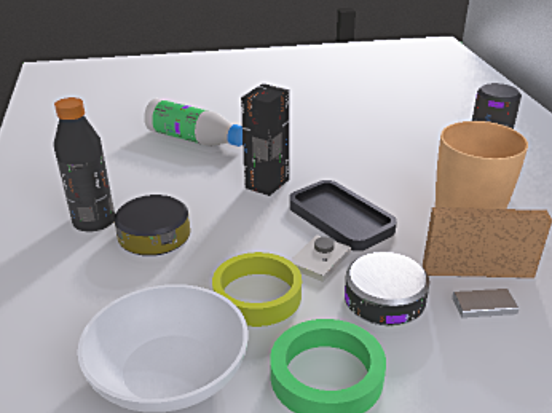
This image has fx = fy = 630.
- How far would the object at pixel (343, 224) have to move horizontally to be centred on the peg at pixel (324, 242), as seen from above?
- approximately 0.078 m
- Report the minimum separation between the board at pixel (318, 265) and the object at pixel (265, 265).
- approximately 0.012 m
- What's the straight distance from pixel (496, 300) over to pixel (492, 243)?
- approximately 0.062 m
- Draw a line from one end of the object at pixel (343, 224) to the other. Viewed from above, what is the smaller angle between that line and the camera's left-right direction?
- approximately 52 degrees
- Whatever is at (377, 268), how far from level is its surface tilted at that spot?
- approximately 0 degrees
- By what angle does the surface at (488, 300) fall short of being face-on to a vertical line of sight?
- approximately 1 degree
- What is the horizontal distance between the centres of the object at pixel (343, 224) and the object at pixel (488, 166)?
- approximately 0.153 m
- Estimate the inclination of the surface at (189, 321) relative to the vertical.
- approximately 51 degrees
